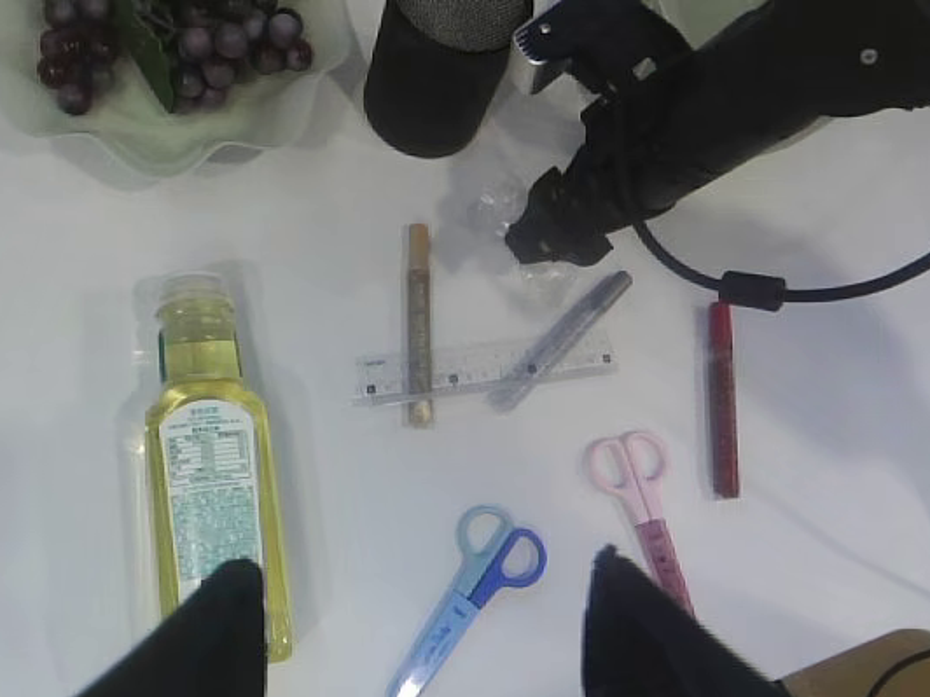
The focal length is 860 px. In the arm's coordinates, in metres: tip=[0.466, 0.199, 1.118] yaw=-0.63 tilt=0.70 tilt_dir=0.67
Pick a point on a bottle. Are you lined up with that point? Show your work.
Bottle: pixel (208, 474)
Going straight down, the gripper lands at: (268, 646)
Error right in the picture ≈ -0.037 m
Error up in the picture ≈ 0.076 m
Picture right, in the arm's axes = (cos(yaw), sin(yaw)) = (cos(-0.63), sin(-0.63)) = (0.808, -0.589)
Picture up, in the arm's axes = (-sin(yaw), cos(yaw)) = (0.589, 0.808)
Move = error right × picture right + error up × picture up = -0.037 × (0.808, -0.589) + 0.076 × (0.589, 0.808) = (0.015, 0.083) m
Goal = tip + move = (0.466, 0.199) + (0.015, 0.083) = (0.481, 0.282) m
Distance to move = √(0.015² + 0.083²) = 0.084 m
Lined up (within 0.02 m)? 0.084 ≥ 0.02, so no
